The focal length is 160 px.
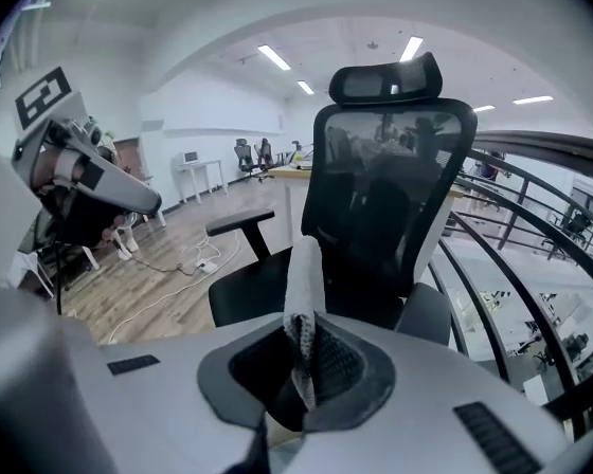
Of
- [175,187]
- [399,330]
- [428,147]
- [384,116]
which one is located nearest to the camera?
[399,330]

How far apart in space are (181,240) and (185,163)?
175.5cm

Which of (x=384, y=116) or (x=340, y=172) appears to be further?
(x=340, y=172)

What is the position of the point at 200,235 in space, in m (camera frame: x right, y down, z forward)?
(-1.141, -0.016, 1.752)

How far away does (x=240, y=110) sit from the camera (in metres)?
3.479

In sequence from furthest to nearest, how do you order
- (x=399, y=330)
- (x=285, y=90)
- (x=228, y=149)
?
(x=285, y=90) → (x=228, y=149) → (x=399, y=330)

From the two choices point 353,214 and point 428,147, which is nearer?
point 428,147

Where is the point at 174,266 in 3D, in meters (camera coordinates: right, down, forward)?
(-1.132, 0.271, 1.273)

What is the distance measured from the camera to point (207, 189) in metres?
3.373

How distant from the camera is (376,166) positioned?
0.402m

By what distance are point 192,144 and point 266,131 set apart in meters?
2.787

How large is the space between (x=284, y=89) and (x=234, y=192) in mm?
4270

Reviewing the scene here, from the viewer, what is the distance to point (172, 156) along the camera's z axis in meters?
2.371

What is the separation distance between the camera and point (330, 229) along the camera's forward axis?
566 mm

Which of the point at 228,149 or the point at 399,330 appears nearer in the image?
the point at 399,330

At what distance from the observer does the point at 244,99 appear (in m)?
3.435

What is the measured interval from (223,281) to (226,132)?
422.9cm

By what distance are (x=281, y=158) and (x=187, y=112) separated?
3.252 m

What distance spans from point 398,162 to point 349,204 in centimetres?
19.2

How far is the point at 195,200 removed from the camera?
9.847ft

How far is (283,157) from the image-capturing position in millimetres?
5140

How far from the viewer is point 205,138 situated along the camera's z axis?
293.1 cm

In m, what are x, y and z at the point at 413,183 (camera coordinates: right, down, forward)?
(0.296, -0.136, 0.336)
